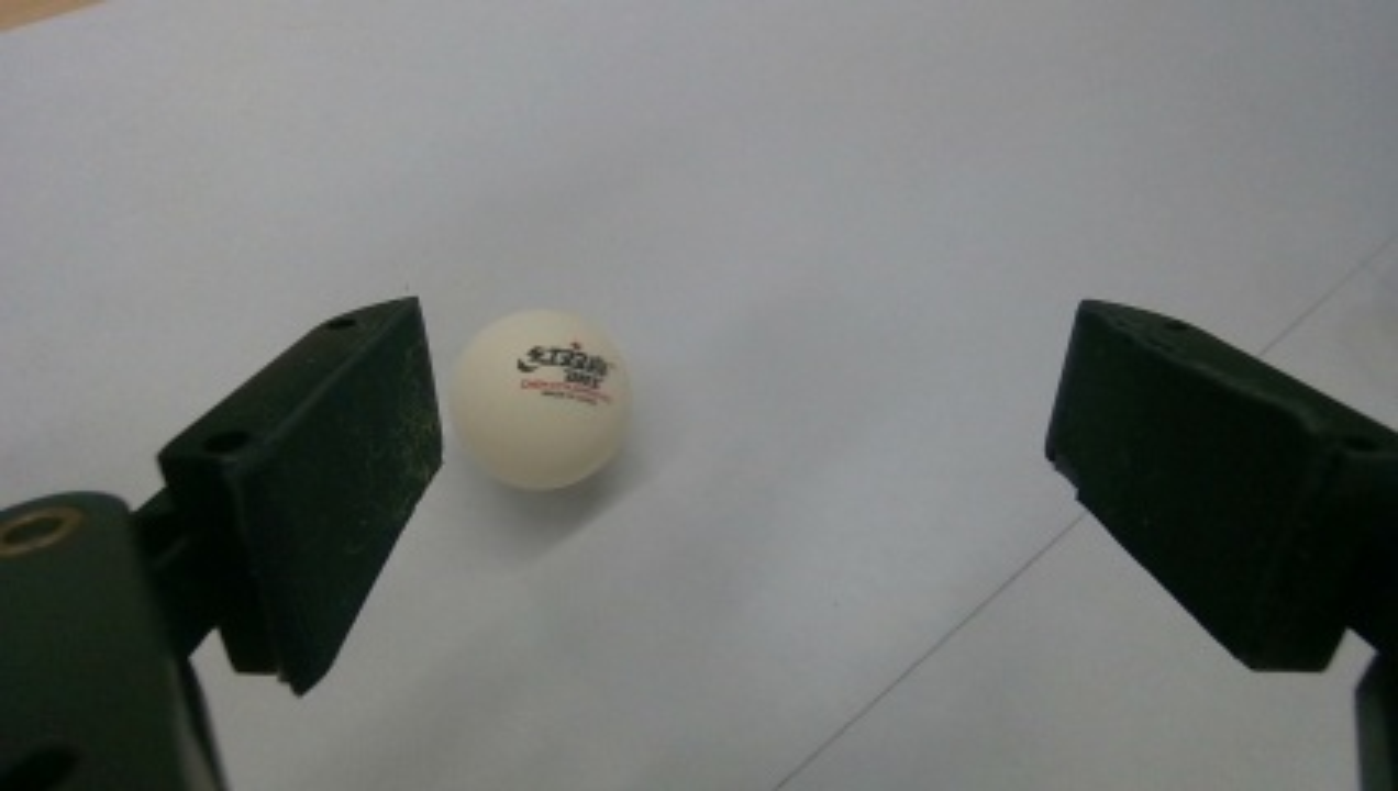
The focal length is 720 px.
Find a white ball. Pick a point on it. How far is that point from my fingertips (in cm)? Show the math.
Where the fingertips would meet: at (730, 364), depth ≈ 10.8 cm
White ball: at (542, 387), depth ≈ 14.0 cm
Ahead = object depth - fingertip depth = 14.0 - 10.8 = 3.2 cm
Right of the fingertips ≈ -3.5 cm
Down from the fingertips ≈ 0.3 cm
Distance = √(ahead² + right² + down²) = √(3.2² + (-3.5)² + 0.3²) = 4.8 cm
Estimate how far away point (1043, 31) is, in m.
0.264
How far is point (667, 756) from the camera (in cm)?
14.9
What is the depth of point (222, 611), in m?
0.067
